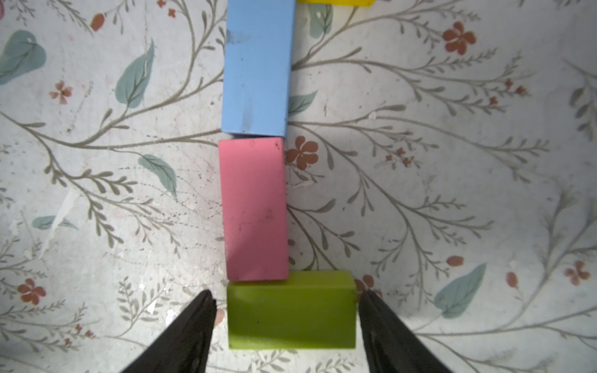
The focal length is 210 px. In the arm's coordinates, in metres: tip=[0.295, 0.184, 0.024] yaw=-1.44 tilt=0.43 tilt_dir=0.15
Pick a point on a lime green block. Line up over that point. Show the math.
Lime green block: pixel (291, 310)
Going straight down, the gripper lands at: (290, 300)
Gap right in the picture: about 0.000 m
Gap up in the picture: about -0.005 m
Picture right, in the arm's axes = (cos(yaw), sin(yaw)) = (cos(-1.44), sin(-1.44)) = (0.130, -0.991)
Picture up, in the arm's axes = (-sin(yaw), cos(yaw)) = (0.991, 0.130)
Move = gap right * picture right + gap up * picture up = 0.000 * (0.130, -0.991) + (-0.005) * (0.991, 0.130) = (-0.005, -0.001) m
Goal = tip + move = (0.295, 0.184) + (-0.005, -0.001) = (0.290, 0.183) m
Length of the move = sqrt((-0.005)^2 + (-0.001)^2) = 0.005 m
Lined up before the move (within 0.02 m)? 0.005 < 0.02, so yes
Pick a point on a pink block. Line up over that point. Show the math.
Pink block: pixel (254, 209)
Going straight down, the gripper lands at: (290, 300)
Gap right in the picture: about -0.017 m
Gap up in the picture: about 0.040 m
Picture right, in the arm's axes = (cos(yaw), sin(yaw)) = (cos(-1.44), sin(-1.44)) = (0.130, -0.991)
Picture up, in the arm's axes = (-sin(yaw), cos(yaw)) = (0.991, 0.130)
Move = gap right * picture right + gap up * picture up = -0.017 * (0.130, -0.991) + 0.040 * (0.991, 0.130) = (0.037, 0.022) m
Goal = tip + move = (0.295, 0.184) + (0.037, 0.022) = (0.332, 0.206) m
Length of the move = sqrt(0.037^2 + 0.022^2) = 0.043 m
Lined up before the move (within 0.02 m)? 0.043 >= 0.02, so no
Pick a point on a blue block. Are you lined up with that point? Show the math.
Blue block: pixel (256, 68)
Going straight down, the gripper lands at: (290, 300)
Gap right in the picture: about -0.015 m
Gap up in the picture: about 0.096 m
Picture right, in the arm's axes = (cos(yaw), sin(yaw)) = (cos(-1.44), sin(-1.44)) = (0.130, -0.991)
Picture up, in the arm's axes = (-sin(yaw), cos(yaw)) = (0.991, 0.130)
Move = gap right * picture right + gap up * picture up = -0.015 * (0.130, -0.991) + 0.096 * (0.991, 0.130) = (0.093, 0.027) m
Goal = tip + move = (0.295, 0.184) + (0.093, 0.027) = (0.388, 0.211) m
Length of the move = sqrt(0.093^2 + 0.027^2) = 0.097 m
Lined up (within 0.02 m)? 0.097 >= 0.02, so no
